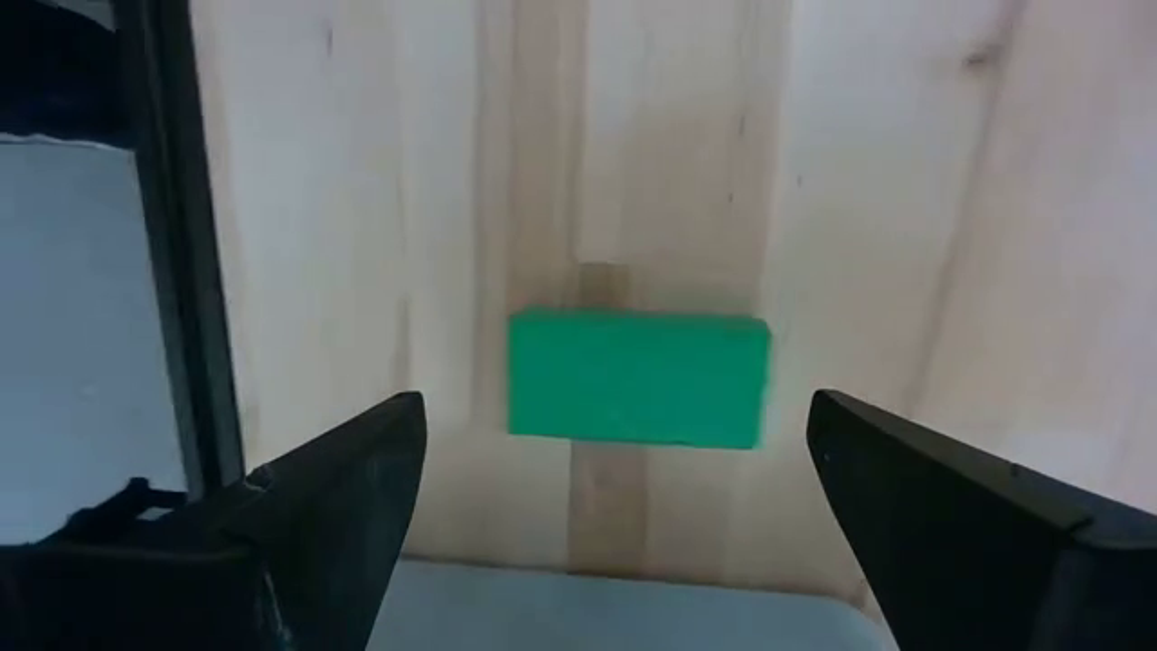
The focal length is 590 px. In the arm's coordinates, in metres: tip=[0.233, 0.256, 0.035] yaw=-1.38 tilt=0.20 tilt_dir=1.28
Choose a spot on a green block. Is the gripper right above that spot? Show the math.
Green block: at (637, 378)
Going straight down, the gripper lands at: (642, 369)
Offset right in the picture ≈ -0.001 m
Offset up in the picture ≈ -0.002 m
Picture right, in the arm's axes = (cos(yaw), sin(yaw)) = (cos(-1.38), sin(-1.38)) = (0.190, -0.982)
Picture up, in the arm's axes = (-sin(yaw), cos(yaw)) = (0.982, 0.190)
Move = offset right × picture right + offset up × picture up = -0.001 × (0.190, -0.982) + (-0.002) × (0.982, 0.190) = (-0.002, 0.001) m
Goal = tip + move = (0.233, 0.256) + (-0.002, 0.001) = (0.231, 0.257) m
Length of the move = √((-0.002)² + 0.001²) = 0.002 m
Lined up (within 0.02 m)? 0.002 < 0.02, so yes
